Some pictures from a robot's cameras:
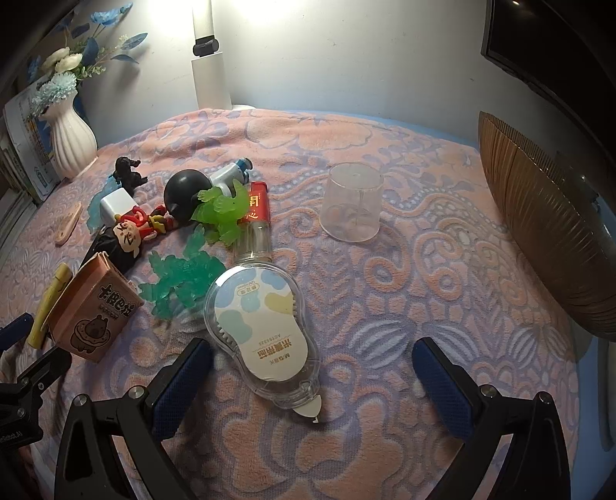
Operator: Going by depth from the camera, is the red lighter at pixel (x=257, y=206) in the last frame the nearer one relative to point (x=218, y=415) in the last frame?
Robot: No
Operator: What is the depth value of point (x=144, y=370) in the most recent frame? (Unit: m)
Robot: 0.095
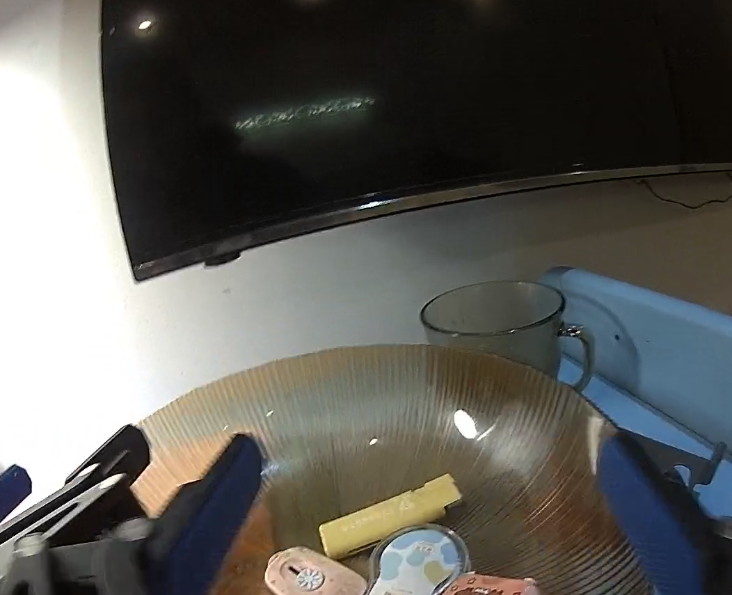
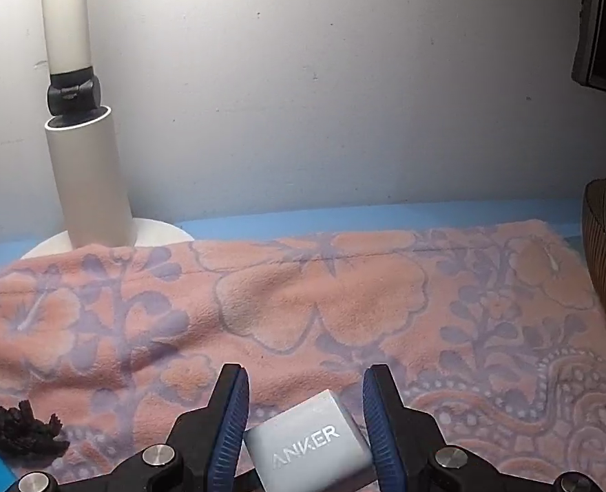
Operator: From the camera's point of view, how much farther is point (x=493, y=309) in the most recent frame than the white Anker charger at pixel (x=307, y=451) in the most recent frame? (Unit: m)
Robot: 0.162
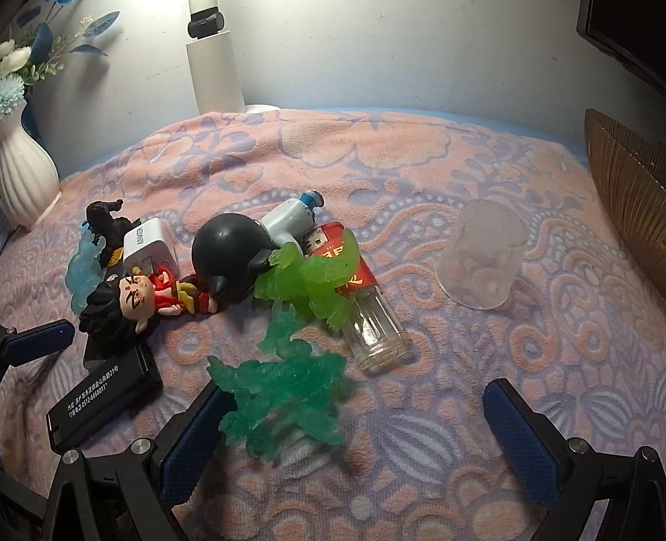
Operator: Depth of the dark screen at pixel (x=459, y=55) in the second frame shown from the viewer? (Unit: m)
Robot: 0.262
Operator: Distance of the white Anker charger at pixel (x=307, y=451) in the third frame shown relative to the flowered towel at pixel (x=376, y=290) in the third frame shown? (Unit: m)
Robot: 0.178
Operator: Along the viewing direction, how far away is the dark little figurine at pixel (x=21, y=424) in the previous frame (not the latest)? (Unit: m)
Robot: 0.161
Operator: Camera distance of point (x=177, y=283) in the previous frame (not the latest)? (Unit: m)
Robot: 0.250
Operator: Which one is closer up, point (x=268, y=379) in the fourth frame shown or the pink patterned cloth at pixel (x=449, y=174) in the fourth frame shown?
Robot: point (x=268, y=379) in the fourth frame shown
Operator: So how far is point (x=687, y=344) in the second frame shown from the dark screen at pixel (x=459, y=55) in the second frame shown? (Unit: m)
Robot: 0.250
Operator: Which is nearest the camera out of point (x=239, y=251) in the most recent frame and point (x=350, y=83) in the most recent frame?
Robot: point (x=239, y=251) in the most recent frame
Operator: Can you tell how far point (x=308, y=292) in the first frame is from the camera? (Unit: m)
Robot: 0.124
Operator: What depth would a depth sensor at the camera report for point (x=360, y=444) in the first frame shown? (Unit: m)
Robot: 0.080
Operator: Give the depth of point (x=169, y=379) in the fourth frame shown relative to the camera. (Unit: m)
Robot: 0.110
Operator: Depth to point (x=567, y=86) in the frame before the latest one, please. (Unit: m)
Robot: 0.361
